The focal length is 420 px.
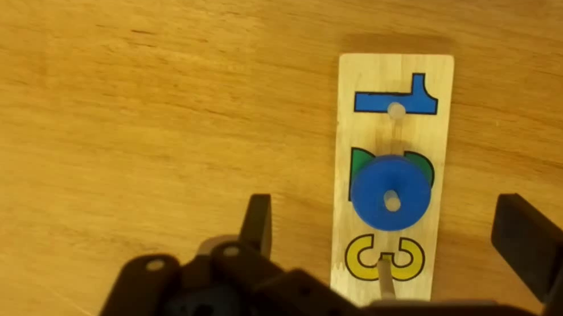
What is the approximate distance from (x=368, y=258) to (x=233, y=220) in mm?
76

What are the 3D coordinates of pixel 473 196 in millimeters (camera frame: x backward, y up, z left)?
(-208, -20, -98)

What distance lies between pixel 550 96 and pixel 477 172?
4.9 centimetres

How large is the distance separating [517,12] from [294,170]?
130 millimetres

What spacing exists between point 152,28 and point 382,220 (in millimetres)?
149

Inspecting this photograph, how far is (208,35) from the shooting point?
21.1cm

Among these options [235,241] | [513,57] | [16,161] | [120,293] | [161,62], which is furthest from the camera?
[16,161]

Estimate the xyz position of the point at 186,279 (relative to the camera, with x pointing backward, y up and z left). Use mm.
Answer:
(-110, -32, 25)

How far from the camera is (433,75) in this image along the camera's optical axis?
7.60 inches

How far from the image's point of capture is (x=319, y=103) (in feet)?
0.688

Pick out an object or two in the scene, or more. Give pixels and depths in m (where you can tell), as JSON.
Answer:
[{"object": "partly covered green numeral", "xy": [425, 166], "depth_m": 0.202}, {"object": "blue ring", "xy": [390, 176]}, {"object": "peg", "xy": [391, 202], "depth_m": 0.194}, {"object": "wooden stand", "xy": [356, 127], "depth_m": 0.204}]

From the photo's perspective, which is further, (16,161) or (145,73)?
(16,161)

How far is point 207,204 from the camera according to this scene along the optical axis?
232mm

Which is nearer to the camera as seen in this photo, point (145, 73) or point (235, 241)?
point (235, 241)

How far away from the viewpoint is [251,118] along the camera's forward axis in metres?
0.217

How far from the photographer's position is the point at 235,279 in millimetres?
103

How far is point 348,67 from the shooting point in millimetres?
199

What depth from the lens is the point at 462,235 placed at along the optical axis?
21.3 centimetres
